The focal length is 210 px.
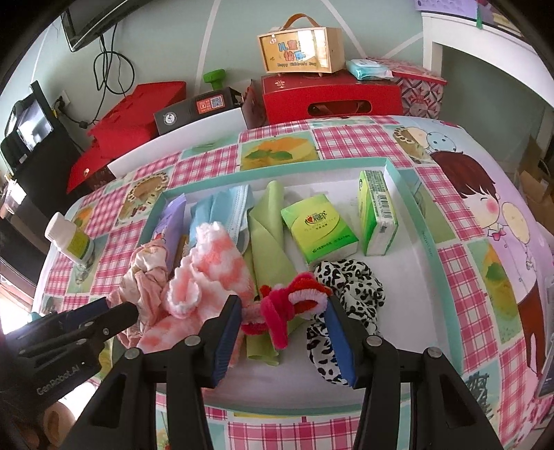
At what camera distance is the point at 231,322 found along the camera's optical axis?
0.303 ft

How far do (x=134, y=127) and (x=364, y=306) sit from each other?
0.550 m

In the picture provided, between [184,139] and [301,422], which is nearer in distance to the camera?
[301,422]

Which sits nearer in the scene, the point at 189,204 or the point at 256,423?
the point at 256,423

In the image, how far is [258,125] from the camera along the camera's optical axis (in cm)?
44.2

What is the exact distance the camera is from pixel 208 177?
29.3 centimetres

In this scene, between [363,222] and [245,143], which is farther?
[245,143]

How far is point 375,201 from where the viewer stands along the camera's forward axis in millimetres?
150

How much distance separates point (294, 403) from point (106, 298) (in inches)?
7.15

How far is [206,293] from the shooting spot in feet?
0.410

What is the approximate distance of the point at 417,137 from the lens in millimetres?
267

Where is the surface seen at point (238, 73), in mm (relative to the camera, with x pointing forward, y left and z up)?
(505, 136, 543)

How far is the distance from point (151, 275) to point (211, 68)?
2.231ft

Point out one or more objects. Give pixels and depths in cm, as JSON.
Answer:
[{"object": "crumpled pink floral cloth", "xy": [148, 276], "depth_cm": 15.2}, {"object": "teal-rimmed white tray", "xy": [409, 194], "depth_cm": 17.5}, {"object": "pink-and-white zigzag fluffy cloth", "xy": [211, 270], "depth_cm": 13.2}, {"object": "red fluffy scrunchie", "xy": [294, 301], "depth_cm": 11.0}, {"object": "green cloth", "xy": [270, 235], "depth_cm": 18.8}, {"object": "leopard-print scrunchie", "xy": [350, 280], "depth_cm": 14.0}]

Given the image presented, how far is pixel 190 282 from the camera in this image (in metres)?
0.127

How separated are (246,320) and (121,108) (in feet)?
2.209

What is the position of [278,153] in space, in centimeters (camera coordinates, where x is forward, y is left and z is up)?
(29.0, 0.4, 13.2)

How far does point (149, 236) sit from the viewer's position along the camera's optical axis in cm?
21.9
